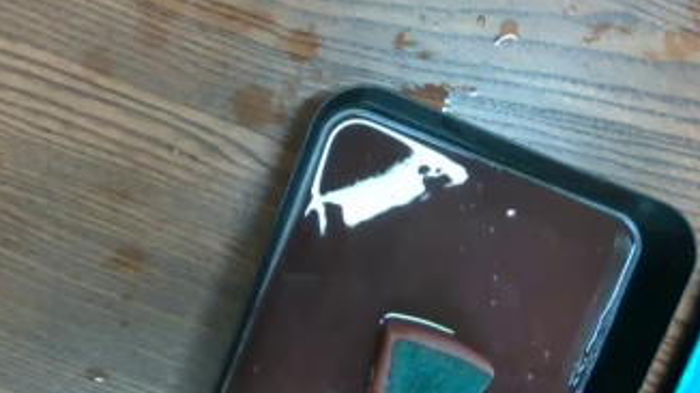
[request] Range to the surface at (172,359) (cm)?
[reply] 33.6
[request] Depth of the surface at (591,245) from the viewer (cm)?
[reply] 35.3
[request] How far from the surface at (449,336) is the surface at (591,245) (cm)?
[reply] 8.4
[request] depth of the surface at (482,33)
[cm]
[reply] 34.7
[request] How far does the surface at (449,336) lie from the point of view of this shot (cm)?
[reply] 34.7
[request] Distance of the surface at (394,52) from the lens (cm)?
[reply] 34.3
[request] Is distance camera to the surface at (406,196) smaller than 73 cm? Return a boolean.
[reply] true
[request] how far between the surface at (172,359) and the surface at (482,33)
[cm]
[reply] 21.9
